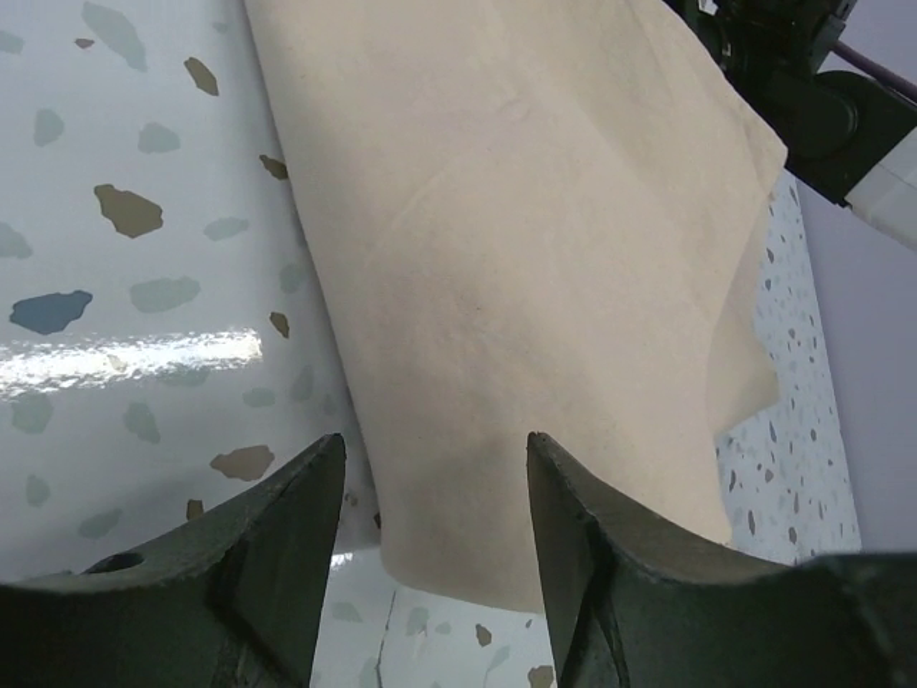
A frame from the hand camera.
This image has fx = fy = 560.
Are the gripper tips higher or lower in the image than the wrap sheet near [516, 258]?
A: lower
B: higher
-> A
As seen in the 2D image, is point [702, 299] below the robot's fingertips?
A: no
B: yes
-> A
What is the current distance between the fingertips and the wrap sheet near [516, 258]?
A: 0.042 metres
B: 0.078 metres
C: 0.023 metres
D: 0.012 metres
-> B
